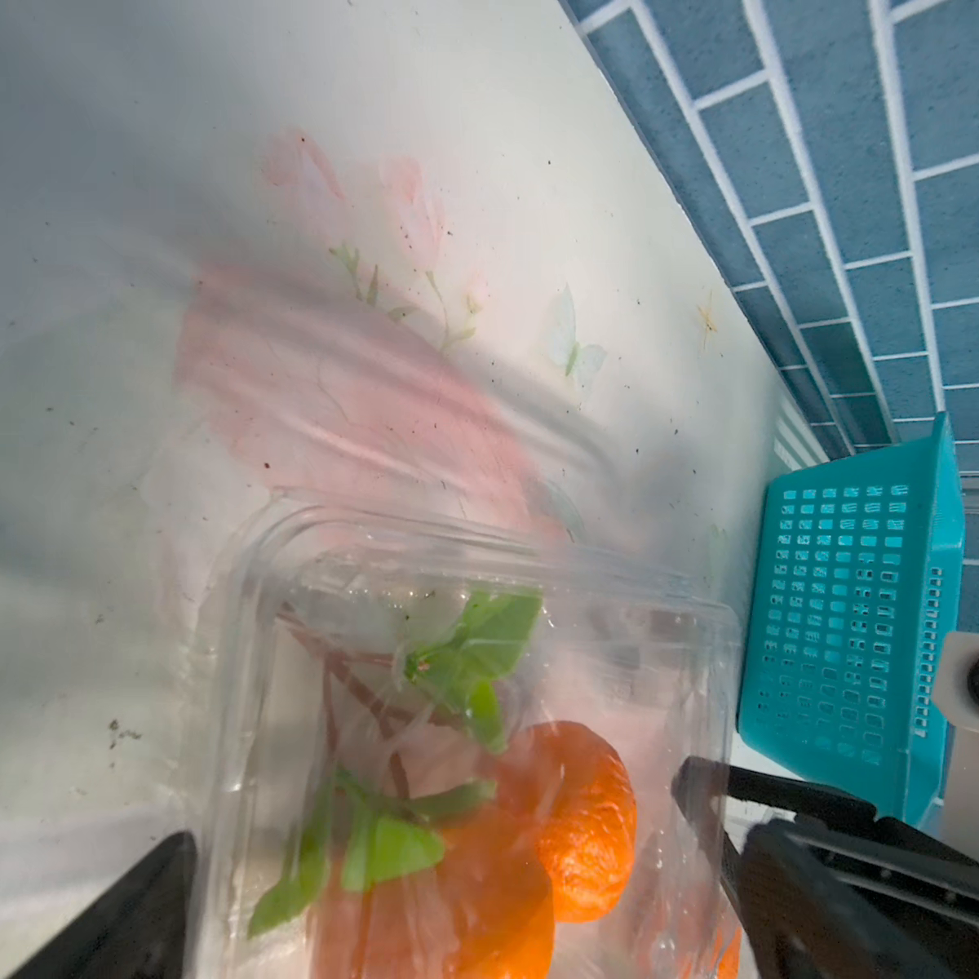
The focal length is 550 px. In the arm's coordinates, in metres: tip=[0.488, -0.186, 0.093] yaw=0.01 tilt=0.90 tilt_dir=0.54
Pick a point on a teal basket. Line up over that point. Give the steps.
Teal basket: at (861, 524)
Where the gripper would land: (271, 718)
Offset right in the image ≈ 0.384 m
Offset up in the image ≈ 0.032 m
Image right, in the arm's axes = (cos(yaw), sin(yaw)) = (cos(0.01), sin(0.01)) = (1.000, 0.010)
Image up, in the arm's axes = (-sin(yaw), cos(yaw)) = (-0.010, 1.000)
Move = offset right × image right + offset up × image up = 0.384 × (1.000, 0.010) + 0.032 × (-0.010, 1.000) = (0.384, 0.036) m
Goal = tip + move = (0.488, -0.186) + (0.384, 0.036) = (0.872, -0.150) m
Distance to move = √(0.384² + 0.036²) = 0.386 m
Lined up before the move (within 0.02 m)? 0.386 ≥ 0.02, so no
